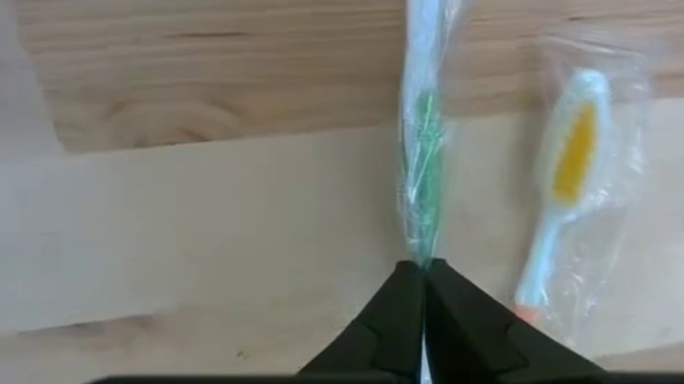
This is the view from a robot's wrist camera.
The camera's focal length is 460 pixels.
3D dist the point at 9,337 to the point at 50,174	0.048 m
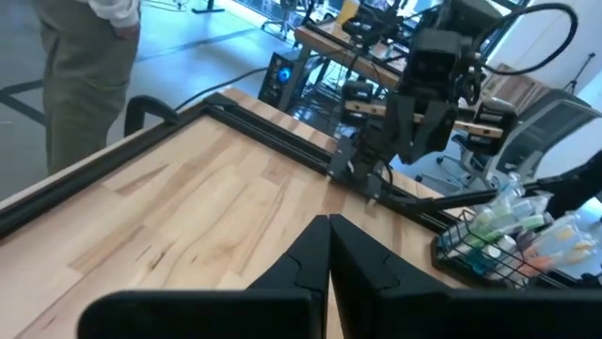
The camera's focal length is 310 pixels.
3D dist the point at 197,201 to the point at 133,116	0.240 m
